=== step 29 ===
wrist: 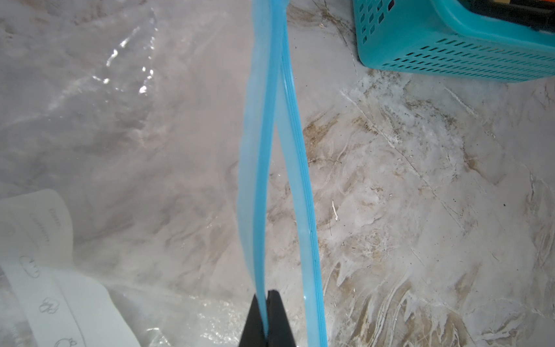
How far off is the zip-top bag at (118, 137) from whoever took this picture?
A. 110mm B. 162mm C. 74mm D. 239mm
B. 162mm
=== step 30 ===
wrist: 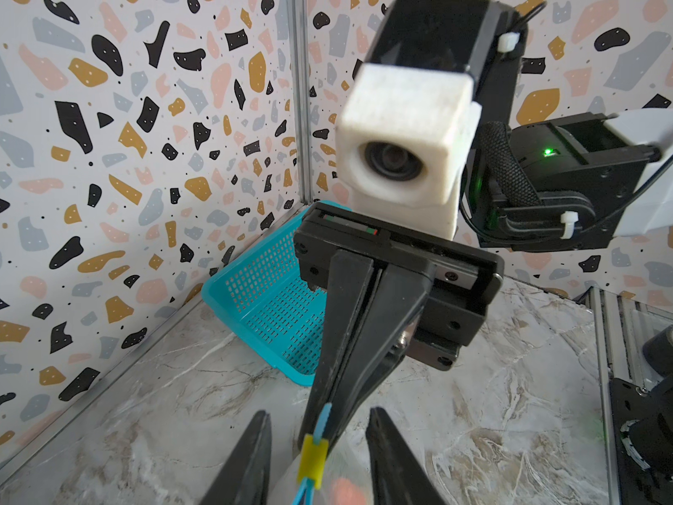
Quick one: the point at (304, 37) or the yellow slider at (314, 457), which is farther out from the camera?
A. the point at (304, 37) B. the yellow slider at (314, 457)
A. the point at (304, 37)
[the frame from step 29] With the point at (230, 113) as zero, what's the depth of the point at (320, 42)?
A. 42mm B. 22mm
A. 42mm
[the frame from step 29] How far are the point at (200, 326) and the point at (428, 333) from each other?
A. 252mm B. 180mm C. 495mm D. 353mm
A. 252mm
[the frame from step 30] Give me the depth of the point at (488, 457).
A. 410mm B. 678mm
A. 410mm
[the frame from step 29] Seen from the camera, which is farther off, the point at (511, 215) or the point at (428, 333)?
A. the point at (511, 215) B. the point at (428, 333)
A. the point at (511, 215)
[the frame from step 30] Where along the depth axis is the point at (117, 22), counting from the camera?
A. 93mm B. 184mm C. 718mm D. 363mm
D. 363mm
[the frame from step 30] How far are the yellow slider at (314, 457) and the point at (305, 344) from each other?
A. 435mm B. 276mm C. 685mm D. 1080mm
A. 435mm
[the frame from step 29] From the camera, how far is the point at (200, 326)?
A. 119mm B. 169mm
B. 169mm
